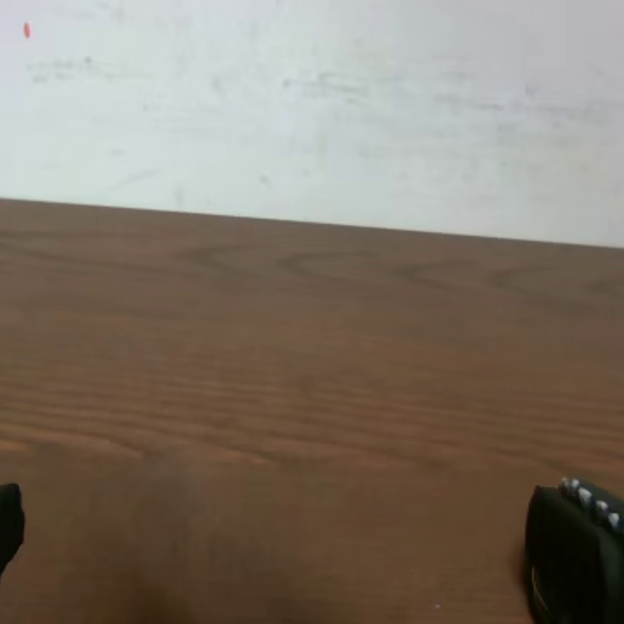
distance, fingertips to the wood grain at pixel (278, 401) ... 27.4 cm.
